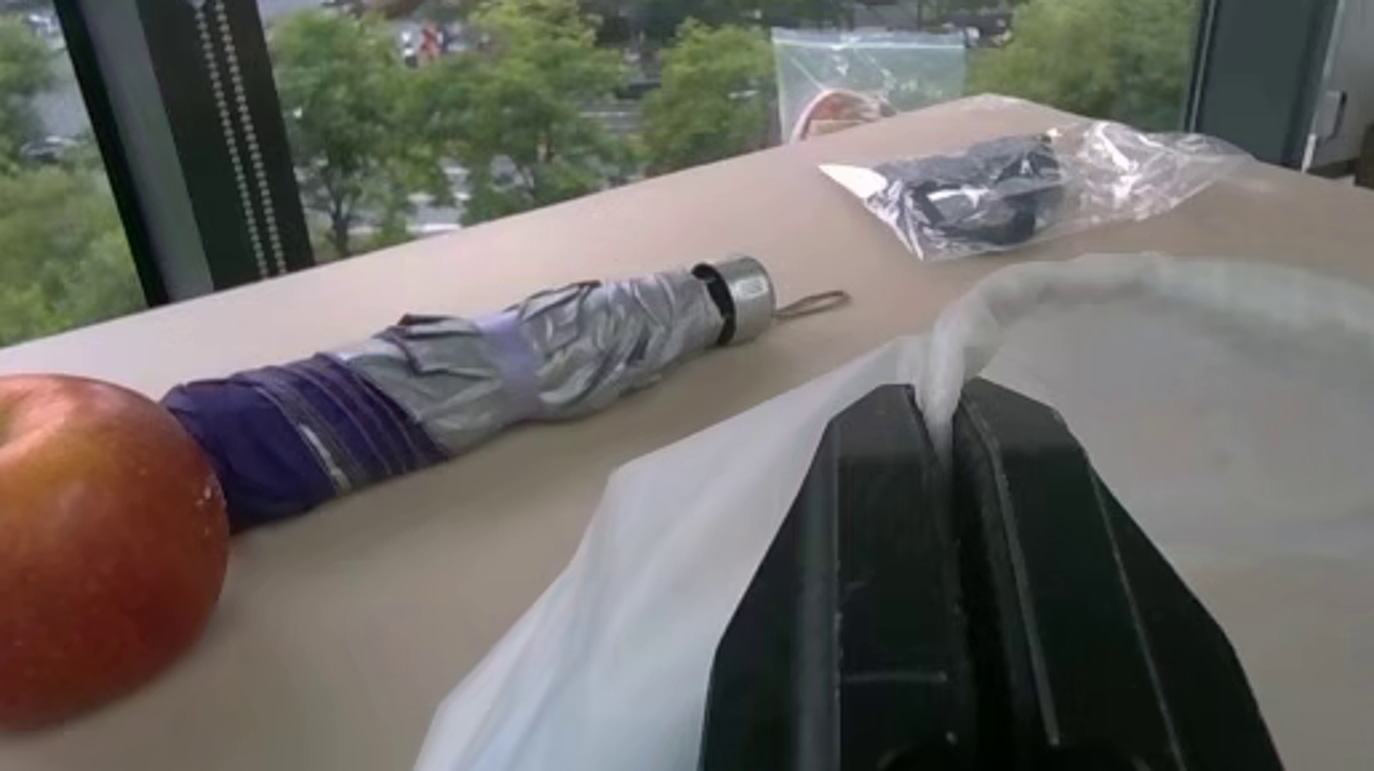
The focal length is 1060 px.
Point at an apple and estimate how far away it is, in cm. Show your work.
Position in the image: (100, 494)
Endpoints: (104, 382), (104, 702)
Span in the image = 702 − 382 = 320 px
True span ≈ 7.8 cm
Distance = focal length × true span / span in the image = 1060 × 7.8 / 320 = 25.8 cm
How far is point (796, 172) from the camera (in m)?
0.613
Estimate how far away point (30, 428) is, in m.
0.244
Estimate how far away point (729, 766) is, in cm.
6.1
